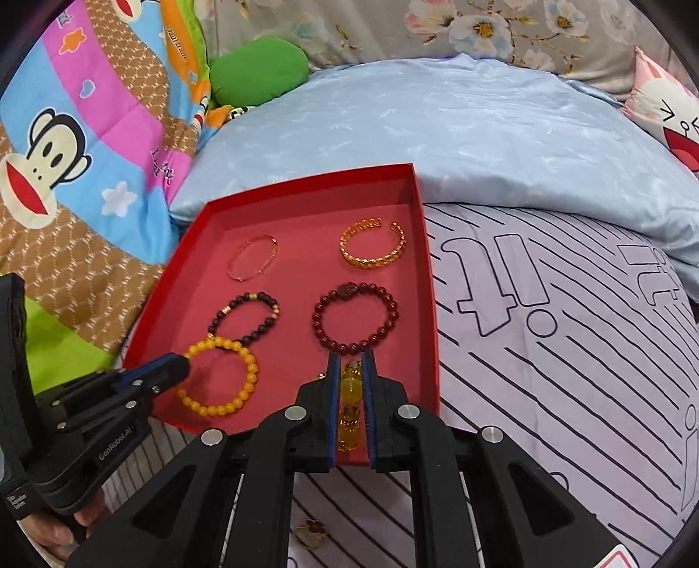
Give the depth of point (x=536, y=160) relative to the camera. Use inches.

Around 8.8 in.

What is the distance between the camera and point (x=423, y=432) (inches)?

Around 2.7 in.

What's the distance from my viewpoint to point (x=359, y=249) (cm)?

Around 24.1 cm.

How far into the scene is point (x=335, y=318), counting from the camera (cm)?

Around 20.4 cm.

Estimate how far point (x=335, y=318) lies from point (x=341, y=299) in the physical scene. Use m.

Around 0.017 m.

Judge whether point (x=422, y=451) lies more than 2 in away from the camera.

Yes.

